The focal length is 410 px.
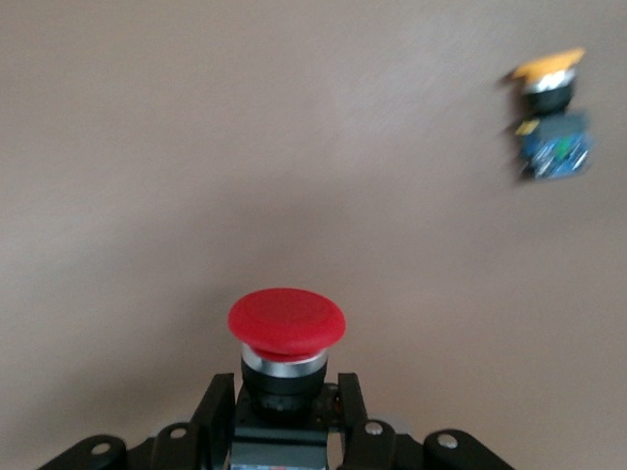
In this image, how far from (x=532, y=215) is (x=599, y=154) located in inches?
2.52

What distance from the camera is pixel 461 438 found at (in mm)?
107

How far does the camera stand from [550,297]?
1.087 ft

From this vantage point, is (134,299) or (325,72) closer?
(325,72)

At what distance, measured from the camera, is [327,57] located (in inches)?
11.67

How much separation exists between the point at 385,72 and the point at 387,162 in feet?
0.21

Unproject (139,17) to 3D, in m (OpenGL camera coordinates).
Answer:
(-0.124, 0.154, -0.294)

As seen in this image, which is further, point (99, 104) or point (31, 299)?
point (31, 299)

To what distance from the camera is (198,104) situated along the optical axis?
1.002ft

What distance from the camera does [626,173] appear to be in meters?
0.31

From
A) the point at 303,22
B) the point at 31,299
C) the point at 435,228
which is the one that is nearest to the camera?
the point at 303,22

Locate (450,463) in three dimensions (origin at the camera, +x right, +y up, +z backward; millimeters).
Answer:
(33, -55, -98)

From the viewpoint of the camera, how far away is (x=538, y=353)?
34.2 centimetres

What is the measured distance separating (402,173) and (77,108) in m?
0.25

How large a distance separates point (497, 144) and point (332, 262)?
0.15m

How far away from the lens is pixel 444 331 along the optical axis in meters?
0.34

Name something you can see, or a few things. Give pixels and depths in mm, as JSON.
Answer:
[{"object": "button", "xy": [285, 350], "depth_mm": 128}]

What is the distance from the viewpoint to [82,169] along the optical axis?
31.8cm
